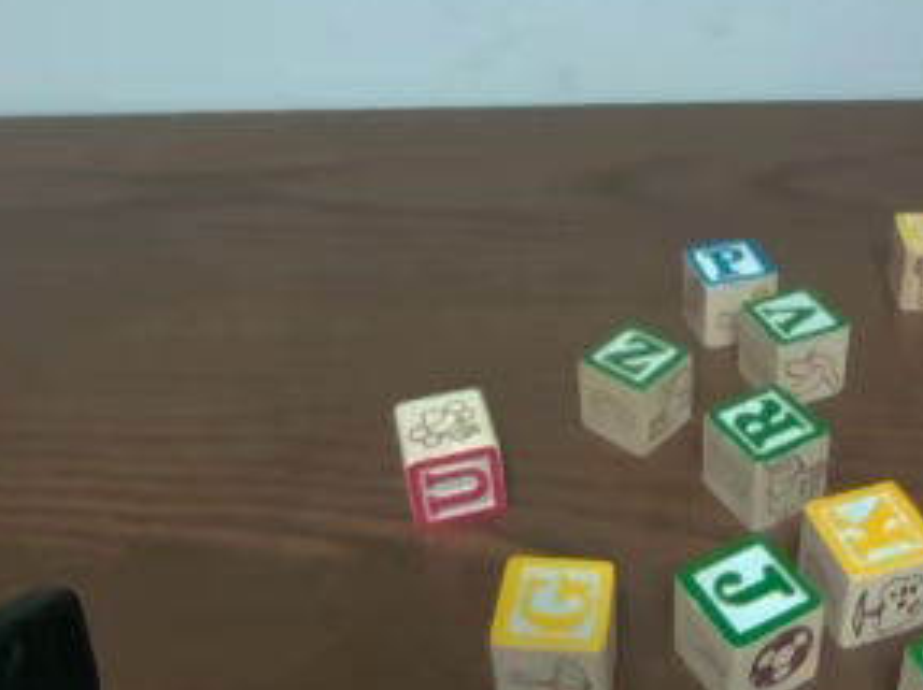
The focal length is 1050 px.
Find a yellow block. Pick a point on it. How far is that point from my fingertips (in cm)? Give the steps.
Where the fingertips would meet: at (581, 649), depth ~ 9.5 cm
Yellow block: at (556, 633), depth ~ 27.0 cm
Forward = object depth - fingertip depth = 27.0 - 9.5 = 17.5 cm
Right of the fingertips ~ -0.8 cm
Down from the fingertips ~ 5.8 cm
Straight-line distance = sqrt(forward**2 + right**2 + down**2) = sqrt(17.5**2 + (-0.8)**2 + 5.8**2) = 18.5 cm
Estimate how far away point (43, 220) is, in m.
0.534
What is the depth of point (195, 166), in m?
0.581
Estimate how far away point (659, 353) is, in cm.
36.8
